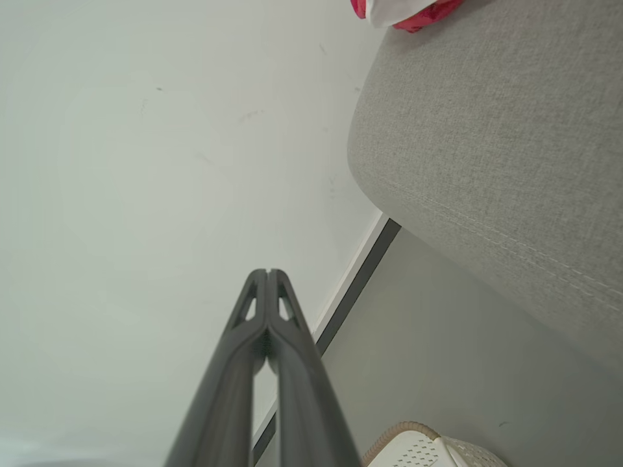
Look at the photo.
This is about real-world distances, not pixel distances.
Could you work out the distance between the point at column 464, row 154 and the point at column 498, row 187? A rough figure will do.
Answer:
4 cm
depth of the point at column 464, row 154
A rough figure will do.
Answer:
23 cm
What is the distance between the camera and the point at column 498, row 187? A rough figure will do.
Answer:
21 cm
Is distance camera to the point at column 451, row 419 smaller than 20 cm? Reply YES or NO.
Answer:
NO
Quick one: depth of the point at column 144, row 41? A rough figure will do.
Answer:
52 cm
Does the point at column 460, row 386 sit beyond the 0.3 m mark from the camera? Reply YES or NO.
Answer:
YES
